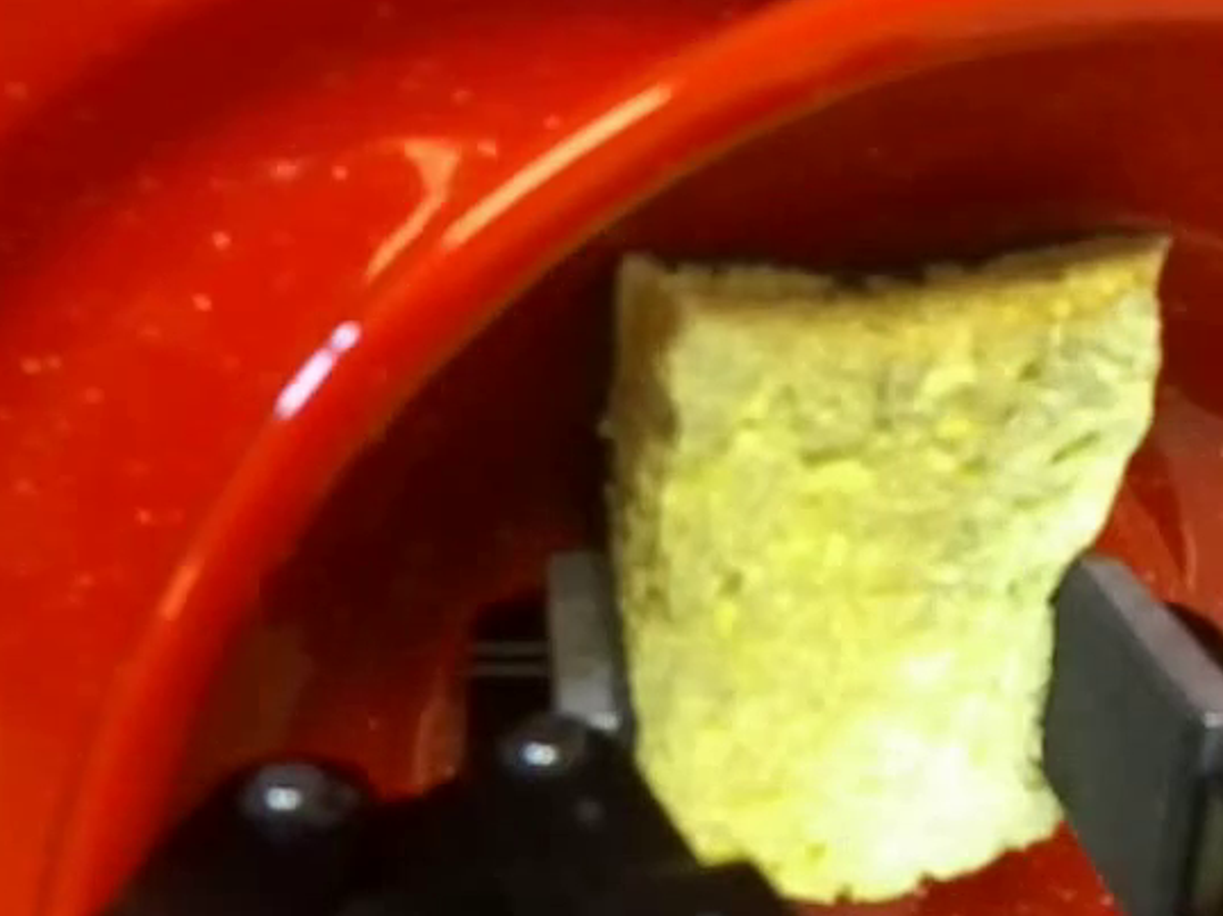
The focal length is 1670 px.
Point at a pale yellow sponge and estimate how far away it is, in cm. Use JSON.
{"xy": [871, 432], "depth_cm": 15.3}
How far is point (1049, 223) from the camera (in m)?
0.163
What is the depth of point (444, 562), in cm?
17.1
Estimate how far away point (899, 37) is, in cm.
12.8
